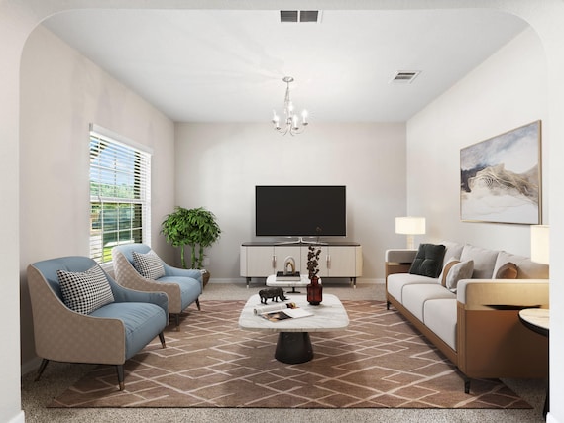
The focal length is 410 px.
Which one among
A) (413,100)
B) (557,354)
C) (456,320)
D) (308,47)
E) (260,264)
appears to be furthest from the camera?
(260,264)

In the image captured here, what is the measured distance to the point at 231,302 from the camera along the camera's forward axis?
5.48m

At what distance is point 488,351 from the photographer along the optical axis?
2.65 m

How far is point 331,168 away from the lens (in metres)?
6.85

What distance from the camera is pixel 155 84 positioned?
15.9 ft

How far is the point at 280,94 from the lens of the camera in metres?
5.19

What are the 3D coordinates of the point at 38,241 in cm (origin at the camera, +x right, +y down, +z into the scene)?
(-197, 24, 334)

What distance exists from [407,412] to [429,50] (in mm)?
3073

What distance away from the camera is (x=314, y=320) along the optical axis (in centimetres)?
306

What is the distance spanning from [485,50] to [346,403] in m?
3.31

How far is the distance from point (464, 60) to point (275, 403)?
11.8 ft

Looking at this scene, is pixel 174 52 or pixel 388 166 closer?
pixel 174 52

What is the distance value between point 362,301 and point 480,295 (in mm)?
2895

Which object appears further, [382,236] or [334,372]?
[382,236]

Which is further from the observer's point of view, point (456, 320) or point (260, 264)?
point (260, 264)

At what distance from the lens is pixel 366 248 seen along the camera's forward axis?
22.4 ft

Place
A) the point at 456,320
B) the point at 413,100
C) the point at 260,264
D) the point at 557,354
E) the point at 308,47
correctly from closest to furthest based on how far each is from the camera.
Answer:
the point at 557,354
the point at 456,320
the point at 308,47
the point at 413,100
the point at 260,264

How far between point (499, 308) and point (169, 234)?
4546 mm

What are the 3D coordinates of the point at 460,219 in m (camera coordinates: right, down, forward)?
(2.07, 0.09, 4.65)

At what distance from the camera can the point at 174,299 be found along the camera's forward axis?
4166 mm

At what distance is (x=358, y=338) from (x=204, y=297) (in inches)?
104

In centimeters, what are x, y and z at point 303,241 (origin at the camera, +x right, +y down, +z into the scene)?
(36, 49, 673)

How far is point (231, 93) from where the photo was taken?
5.18m
